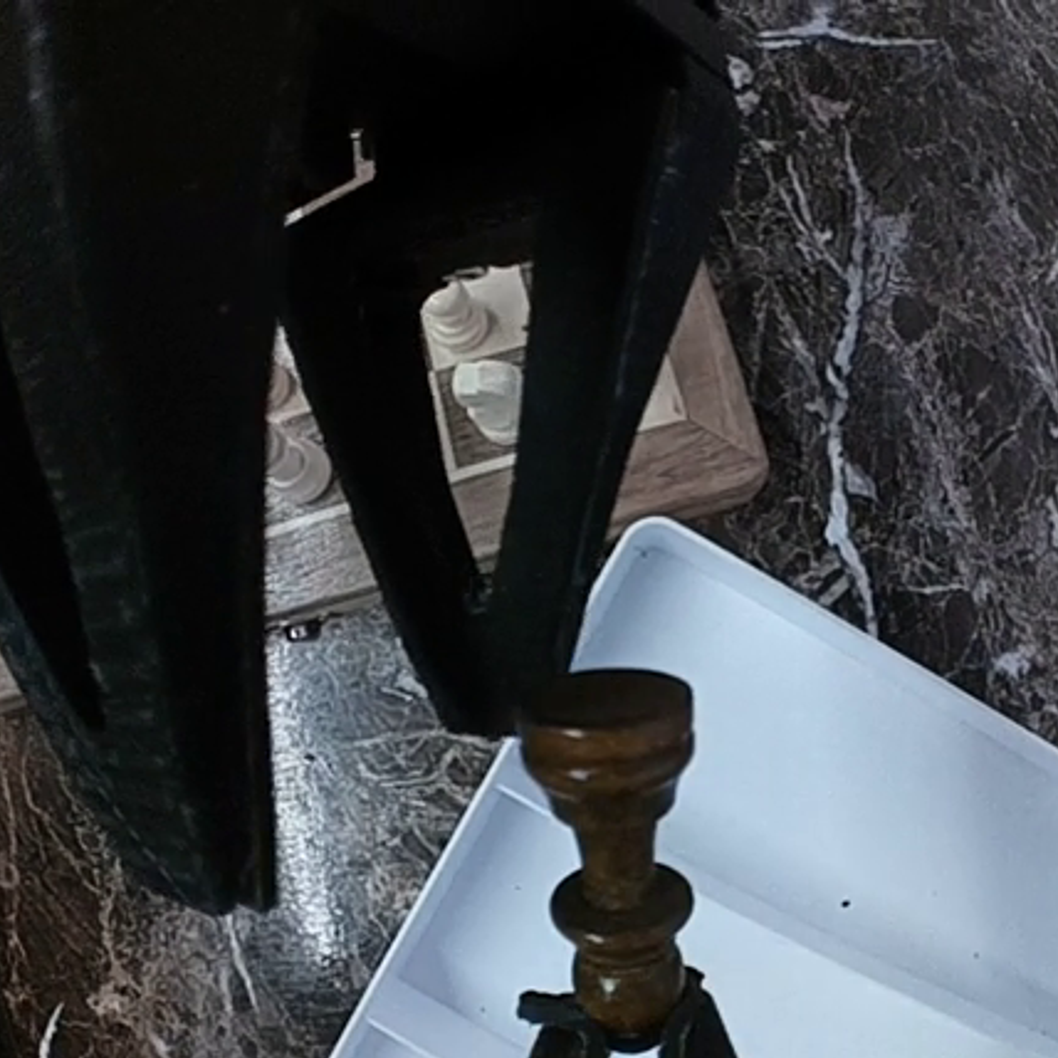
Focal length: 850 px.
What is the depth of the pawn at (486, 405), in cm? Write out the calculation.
Real span ≈ 2.2 cm
Edge pixels: (486, 359), (486, 438)
Span in pixels = 438 - 359 = 79 px
Distance from the camera = focal length × real span / span in pixels = 850 × 2.2 / 79 = 23.7 cm
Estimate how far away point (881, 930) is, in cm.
23.8
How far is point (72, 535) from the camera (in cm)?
4.4
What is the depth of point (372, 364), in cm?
10.1
